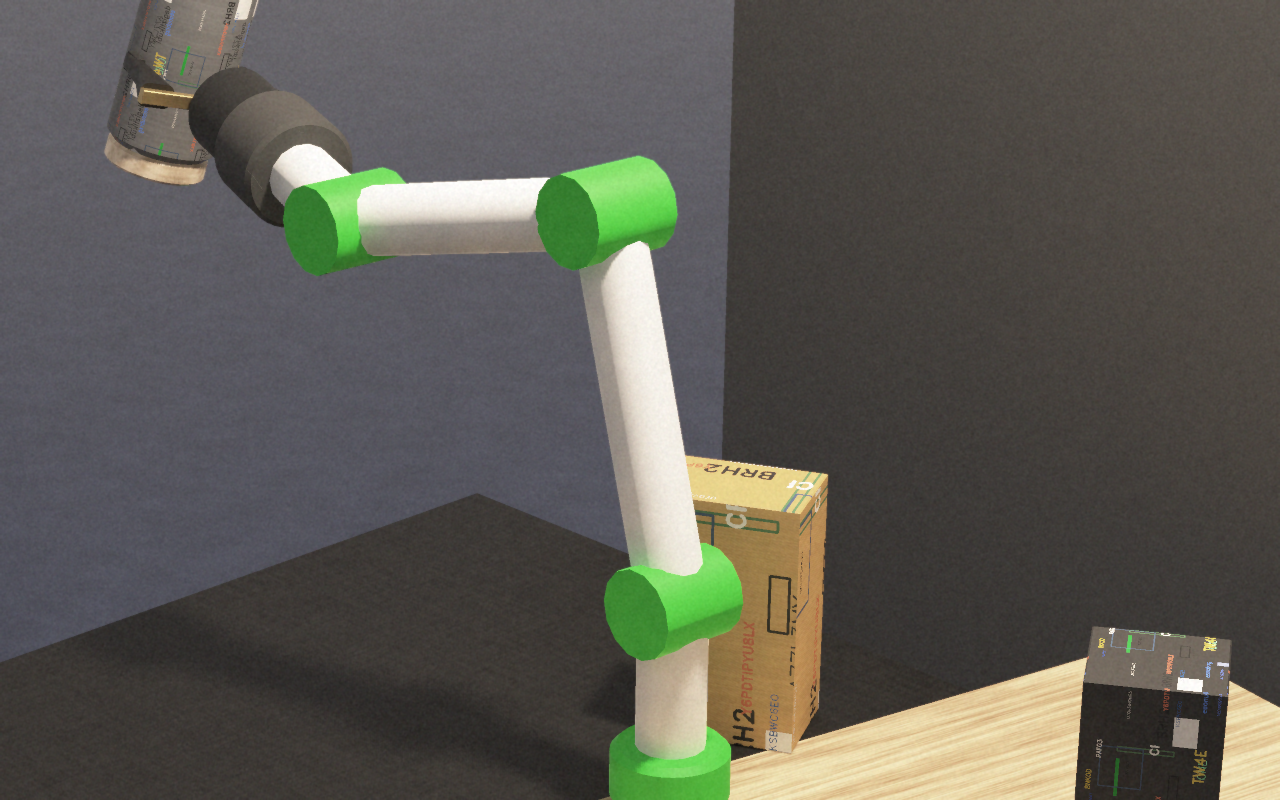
Q1. In the actual world, the jar at (184, 64) is how far from the surface at (648, 654)? (Unit: centimetres)
A1. ~52 cm

Q2. How far away from the viewer does the jar at (184, 64) sit? (Unit: centimetres)
A2. ~195 cm

Q3. At what distance from the camera does the surface at (138, 49) appear? (Unit: centimetres)
A3. ~196 cm

Q4. quick q: the surface at (648, 654) under 400 cm from the cam? Reply YES or NO.
A4. YES

Q5. Q: distance between the surface at (675, 171) and the surface at (643, 629)? (Unit: centimetres)
A5. ~361 cm

